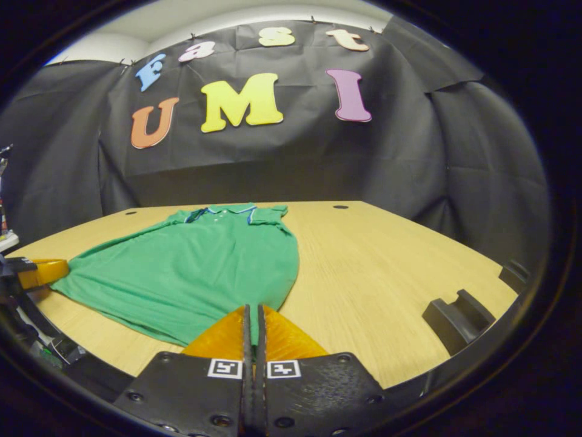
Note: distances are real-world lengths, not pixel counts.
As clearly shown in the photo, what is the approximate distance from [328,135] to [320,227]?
45.7 cm

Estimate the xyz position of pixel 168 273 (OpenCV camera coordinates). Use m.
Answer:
(-0.171, 0.089, 0.224)

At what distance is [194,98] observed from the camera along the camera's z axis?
66.2 centimetres

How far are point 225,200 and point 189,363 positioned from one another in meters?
0.782

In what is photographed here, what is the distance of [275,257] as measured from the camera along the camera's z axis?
29.6 cm

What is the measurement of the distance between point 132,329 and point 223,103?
35.13 inches

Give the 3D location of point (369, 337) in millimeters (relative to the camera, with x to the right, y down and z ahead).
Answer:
(76, 116, 132)

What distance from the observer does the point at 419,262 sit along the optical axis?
257mm

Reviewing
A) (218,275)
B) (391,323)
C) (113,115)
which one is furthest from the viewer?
(113,115)

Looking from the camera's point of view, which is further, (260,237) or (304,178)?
(304,178)

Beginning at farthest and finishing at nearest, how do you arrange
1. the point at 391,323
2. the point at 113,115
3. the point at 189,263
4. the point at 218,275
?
the point at 113,115
the point at 189,263
the point at 218,275
the point at 391,323

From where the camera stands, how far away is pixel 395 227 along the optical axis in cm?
43.4

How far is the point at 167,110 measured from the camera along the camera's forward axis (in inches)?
26.34

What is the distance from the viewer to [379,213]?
0.578m

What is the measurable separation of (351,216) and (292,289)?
0.386 meters

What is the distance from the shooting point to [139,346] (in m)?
0.093

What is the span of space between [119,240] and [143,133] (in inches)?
29.15

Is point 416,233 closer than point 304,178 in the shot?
Yes

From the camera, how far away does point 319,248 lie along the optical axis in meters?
0.331

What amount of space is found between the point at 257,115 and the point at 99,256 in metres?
0.749

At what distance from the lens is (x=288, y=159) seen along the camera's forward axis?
2.341 feet

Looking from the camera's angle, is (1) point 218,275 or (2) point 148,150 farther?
(2) point 148,150

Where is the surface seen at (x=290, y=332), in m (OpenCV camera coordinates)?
(0.003, 0.077, 0.098)
